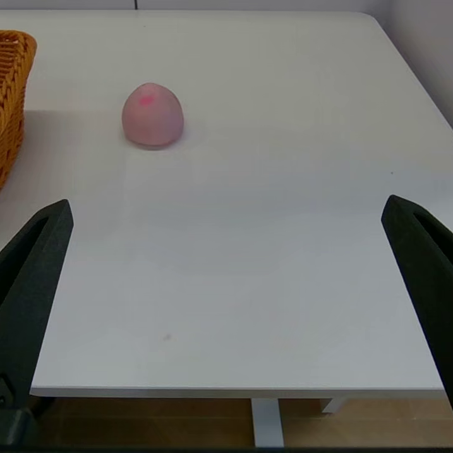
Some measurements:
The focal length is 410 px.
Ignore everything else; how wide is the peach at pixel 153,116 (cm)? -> 6.0cm
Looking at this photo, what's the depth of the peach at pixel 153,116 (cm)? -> 38.3cm
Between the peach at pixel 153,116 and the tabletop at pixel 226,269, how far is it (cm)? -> 16.7cm
